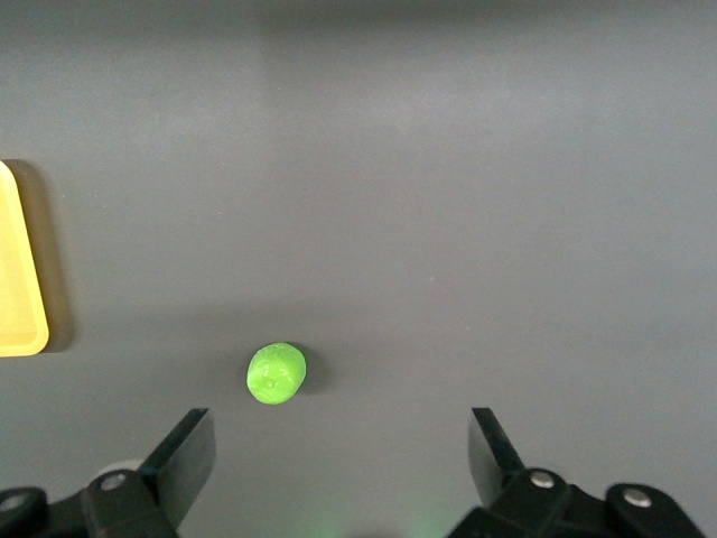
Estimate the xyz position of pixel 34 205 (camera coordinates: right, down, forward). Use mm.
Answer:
(-431, -86, 566)

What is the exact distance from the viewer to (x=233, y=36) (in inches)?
20.44

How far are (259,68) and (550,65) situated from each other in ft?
1.163

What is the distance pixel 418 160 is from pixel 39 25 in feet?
1.597

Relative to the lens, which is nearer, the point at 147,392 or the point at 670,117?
the point at 670,117

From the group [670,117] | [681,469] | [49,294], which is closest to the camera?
[670,117]

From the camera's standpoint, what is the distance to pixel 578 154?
0.544 metres

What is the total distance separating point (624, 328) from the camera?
23.36 inches

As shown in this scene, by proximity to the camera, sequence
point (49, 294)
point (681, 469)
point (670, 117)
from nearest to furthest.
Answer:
point (670, 117) → point (49, 294) → point (681, 469)

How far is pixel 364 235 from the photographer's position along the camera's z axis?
0.570m

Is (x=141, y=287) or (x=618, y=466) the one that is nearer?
(x=141, y=287)

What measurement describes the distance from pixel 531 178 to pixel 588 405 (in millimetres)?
336

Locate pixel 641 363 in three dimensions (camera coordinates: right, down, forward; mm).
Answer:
(394, 131, 604)

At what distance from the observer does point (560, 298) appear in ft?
1.919

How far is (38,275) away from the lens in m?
0.586

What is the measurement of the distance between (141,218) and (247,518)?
477 millimetres

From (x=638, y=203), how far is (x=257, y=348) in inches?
21.35

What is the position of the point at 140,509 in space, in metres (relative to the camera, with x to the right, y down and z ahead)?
(-0.047, 0.051, 0.092)

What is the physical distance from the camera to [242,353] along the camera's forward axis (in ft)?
1.992

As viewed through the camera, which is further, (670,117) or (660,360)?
(660,360)

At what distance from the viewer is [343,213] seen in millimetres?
564

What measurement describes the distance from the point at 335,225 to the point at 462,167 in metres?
0.178

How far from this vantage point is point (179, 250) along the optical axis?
57.7 centimetres
